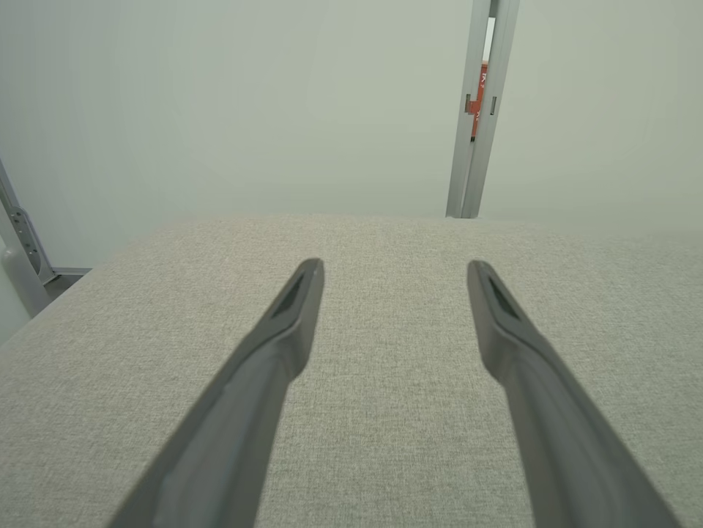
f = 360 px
I'd like the distance from the camera to pixel (255,110).
Approximately 0.711 m.
What's the distance from my viewpoint to pixel (520,67)?
Pixel (520,67) sits about 0.634 m away.
What's the distance to pixel (612,205) from the camera position?
The camera is 0.761 m from pixel (612,205).
Depth reading at pixel (530,419)?
0.064 m.
Let me check the distance from pixel (612,205) to pixel (530,419).
I get 0.914 m.
For this image, determine the depth of pixel (302,20).
It's roughly 0.624 m from the lens.
